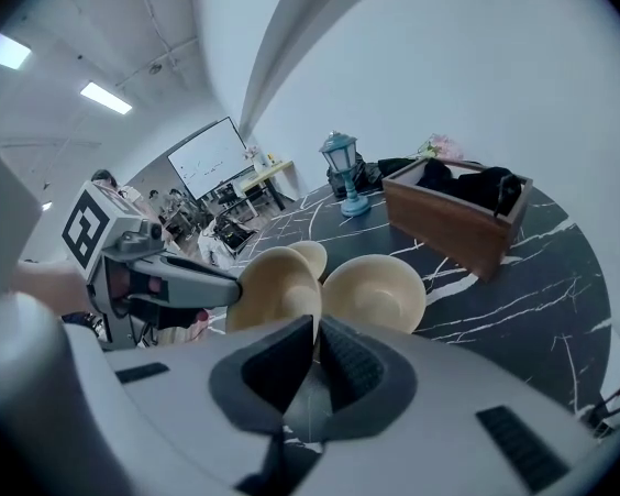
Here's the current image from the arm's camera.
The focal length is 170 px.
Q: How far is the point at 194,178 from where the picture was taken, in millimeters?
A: 2271 mm
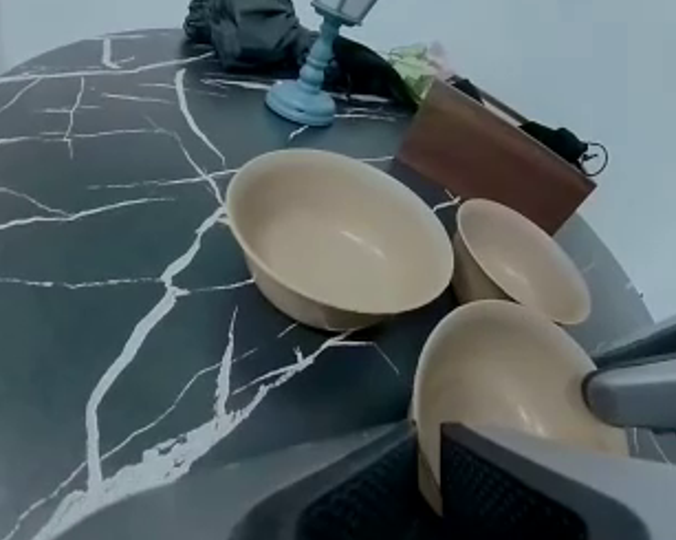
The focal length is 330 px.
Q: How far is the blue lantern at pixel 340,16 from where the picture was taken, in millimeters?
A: 257 mm
